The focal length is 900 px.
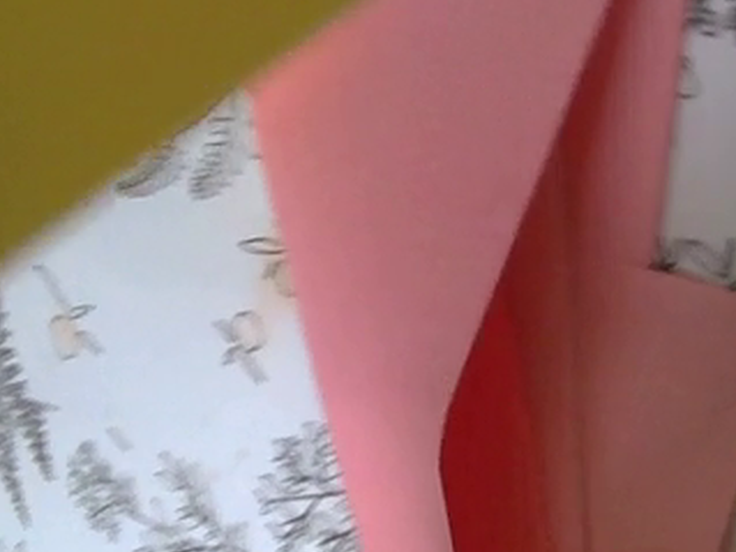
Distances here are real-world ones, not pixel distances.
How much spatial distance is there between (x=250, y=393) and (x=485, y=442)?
0.146 feet

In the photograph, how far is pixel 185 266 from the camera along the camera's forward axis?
0.435 ft

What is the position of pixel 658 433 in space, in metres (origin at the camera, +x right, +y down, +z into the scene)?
(0.027, 0.015, 0.082)

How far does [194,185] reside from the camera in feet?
0.42

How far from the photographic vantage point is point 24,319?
0.562 ft

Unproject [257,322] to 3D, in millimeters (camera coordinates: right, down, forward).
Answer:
(-15, 6, 123)

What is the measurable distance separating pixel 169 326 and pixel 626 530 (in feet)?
0.26

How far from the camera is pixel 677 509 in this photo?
81mm

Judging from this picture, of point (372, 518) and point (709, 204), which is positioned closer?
point (709, 204)

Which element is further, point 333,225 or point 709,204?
point 333,225

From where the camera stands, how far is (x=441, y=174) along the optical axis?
9.2cm

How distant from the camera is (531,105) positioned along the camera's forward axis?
8.5cm

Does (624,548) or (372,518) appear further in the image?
(372,518)

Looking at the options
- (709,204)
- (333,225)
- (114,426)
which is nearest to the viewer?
(709,204)

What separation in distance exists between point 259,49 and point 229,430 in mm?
99

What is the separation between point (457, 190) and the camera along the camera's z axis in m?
0.09

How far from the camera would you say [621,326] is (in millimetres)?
83

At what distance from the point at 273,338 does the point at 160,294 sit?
26 mm

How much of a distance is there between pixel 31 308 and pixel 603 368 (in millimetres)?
120

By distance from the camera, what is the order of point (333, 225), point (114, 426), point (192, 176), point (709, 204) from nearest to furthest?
point (709, 204) → point (333, 225) → point (192, 176) → point (114, 426)

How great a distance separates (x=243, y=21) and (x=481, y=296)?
2.24 inches

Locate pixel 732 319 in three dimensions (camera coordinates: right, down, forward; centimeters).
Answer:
(3.2, 0.4, 7.6)

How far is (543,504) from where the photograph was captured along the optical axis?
9.0cm
